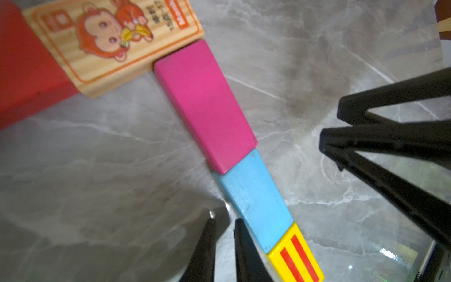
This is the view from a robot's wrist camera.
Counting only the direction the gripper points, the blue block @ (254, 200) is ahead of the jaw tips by 7 millimeters.
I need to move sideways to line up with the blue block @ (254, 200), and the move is 18 millimeters to the right.
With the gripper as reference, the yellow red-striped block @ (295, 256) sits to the right.
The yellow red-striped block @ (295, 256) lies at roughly 108 millimeters from the camera.
